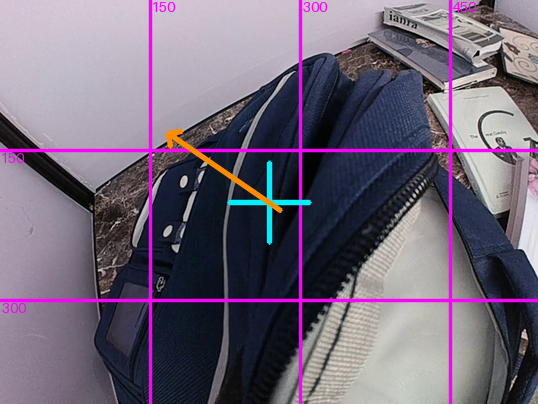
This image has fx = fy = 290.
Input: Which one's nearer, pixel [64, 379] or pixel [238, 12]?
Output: Pixel [64, 379].
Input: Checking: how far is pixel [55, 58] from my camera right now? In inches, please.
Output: 13.4 inches.
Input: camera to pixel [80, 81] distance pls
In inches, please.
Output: 15.4 inches.
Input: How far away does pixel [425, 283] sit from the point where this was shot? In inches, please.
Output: 8.4 inches.
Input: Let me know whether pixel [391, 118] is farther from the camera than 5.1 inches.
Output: No.
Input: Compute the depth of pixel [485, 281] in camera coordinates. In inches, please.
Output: 6.6 inches.
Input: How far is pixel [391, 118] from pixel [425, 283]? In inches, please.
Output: 7.7 inches.
